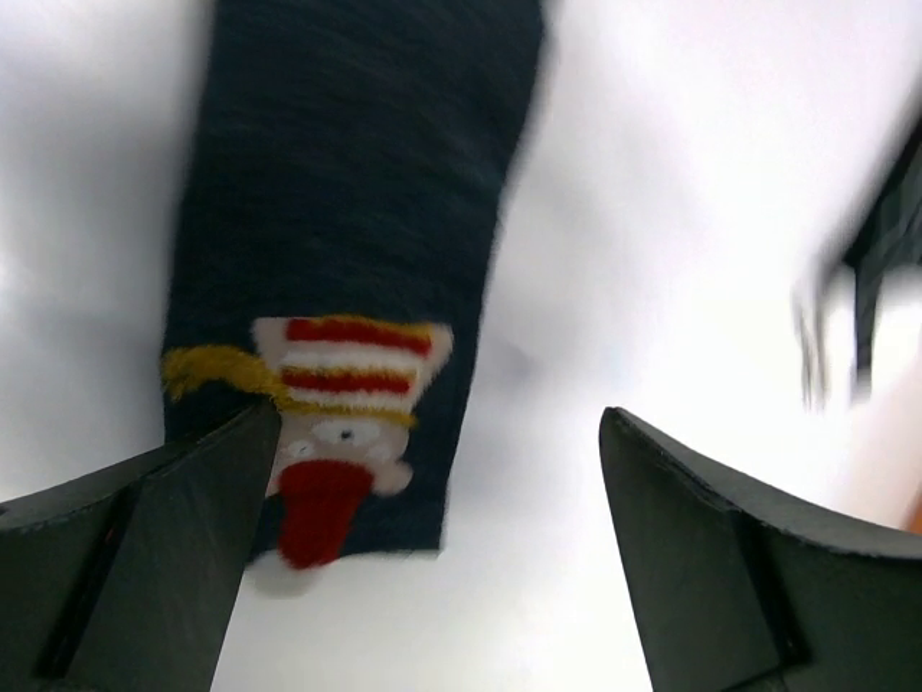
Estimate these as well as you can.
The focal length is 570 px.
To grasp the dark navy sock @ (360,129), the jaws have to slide left.
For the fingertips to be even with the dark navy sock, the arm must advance 4.3 cm.
